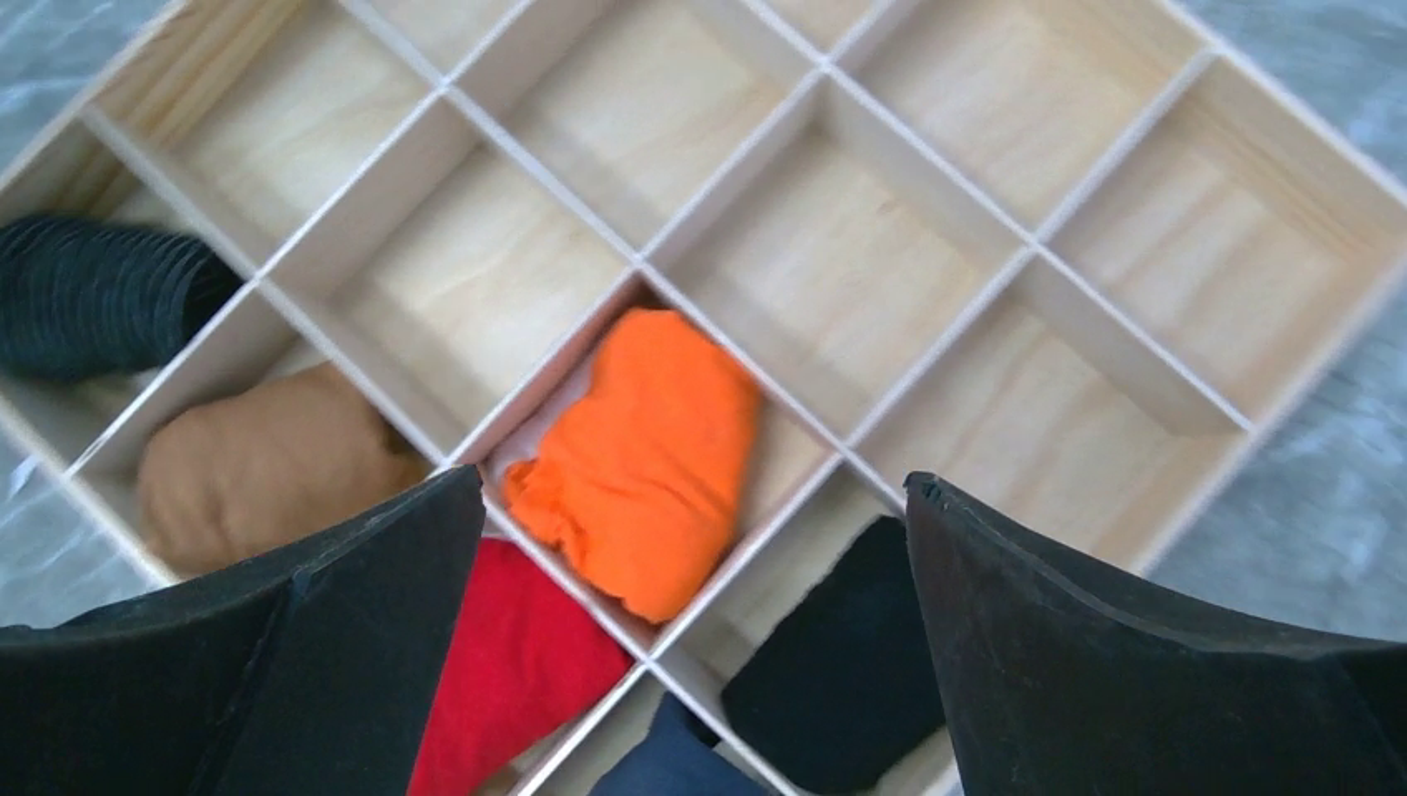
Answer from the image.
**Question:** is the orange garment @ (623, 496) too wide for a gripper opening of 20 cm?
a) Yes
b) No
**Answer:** b

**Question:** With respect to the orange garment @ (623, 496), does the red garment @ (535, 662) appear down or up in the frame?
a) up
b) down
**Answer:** b

